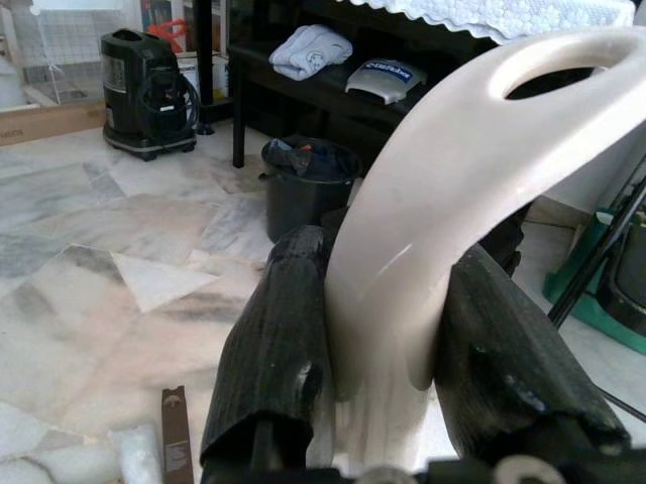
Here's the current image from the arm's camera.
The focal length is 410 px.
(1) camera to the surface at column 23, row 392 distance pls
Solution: approx. 30.6 inches
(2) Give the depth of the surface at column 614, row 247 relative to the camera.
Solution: approx. 32.0 inches
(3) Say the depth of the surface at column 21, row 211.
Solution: approx. 45.7 inches
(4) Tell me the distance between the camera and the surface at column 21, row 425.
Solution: approx. 28.9 inches
